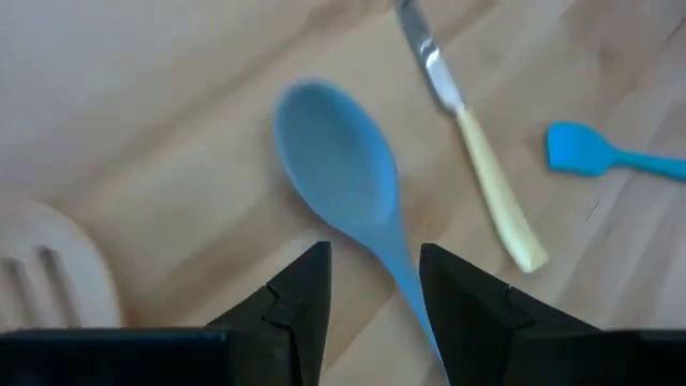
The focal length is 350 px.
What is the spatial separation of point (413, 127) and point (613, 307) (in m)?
0.195

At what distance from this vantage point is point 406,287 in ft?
0.584

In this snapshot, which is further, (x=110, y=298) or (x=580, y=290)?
(x=580, y=290)

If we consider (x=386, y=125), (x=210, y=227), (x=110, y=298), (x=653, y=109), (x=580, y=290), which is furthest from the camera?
(x=653, y=109)

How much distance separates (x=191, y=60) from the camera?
17.7cm

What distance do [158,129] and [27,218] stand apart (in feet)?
0.204

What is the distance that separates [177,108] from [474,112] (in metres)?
0.184

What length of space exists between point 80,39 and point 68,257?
102 millimetres

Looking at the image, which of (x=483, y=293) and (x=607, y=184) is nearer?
(x=483, y=293)

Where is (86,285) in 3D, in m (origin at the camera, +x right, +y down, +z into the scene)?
(-0.105, 0.036, 0.139)

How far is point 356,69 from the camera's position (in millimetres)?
211

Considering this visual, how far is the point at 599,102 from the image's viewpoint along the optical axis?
28.6 cm

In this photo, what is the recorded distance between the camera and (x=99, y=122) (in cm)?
15.7

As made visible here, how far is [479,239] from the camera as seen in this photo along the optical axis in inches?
8.53

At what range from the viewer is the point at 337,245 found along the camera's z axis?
184mm

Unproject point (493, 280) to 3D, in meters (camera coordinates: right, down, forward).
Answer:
(0.034, 0.019, 0.079)

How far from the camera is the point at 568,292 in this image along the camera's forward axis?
234mm
